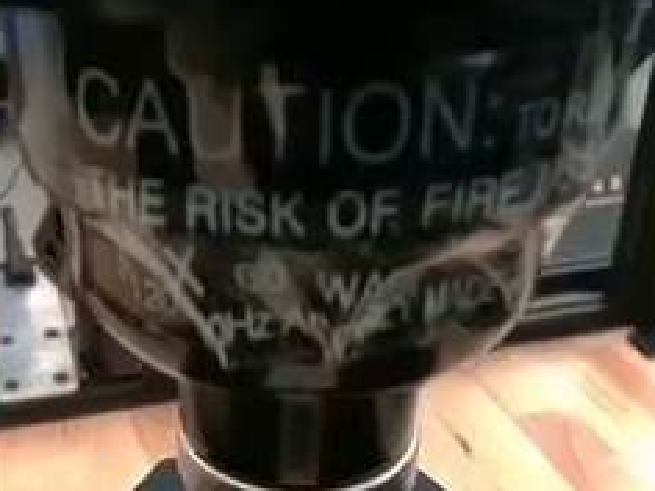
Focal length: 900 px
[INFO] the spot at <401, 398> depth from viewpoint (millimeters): 72
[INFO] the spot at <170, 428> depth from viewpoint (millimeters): 415
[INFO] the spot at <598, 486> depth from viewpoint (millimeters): 412
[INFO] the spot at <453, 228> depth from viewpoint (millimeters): 59
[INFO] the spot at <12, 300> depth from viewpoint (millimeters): 463
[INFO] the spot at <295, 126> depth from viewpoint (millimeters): 54
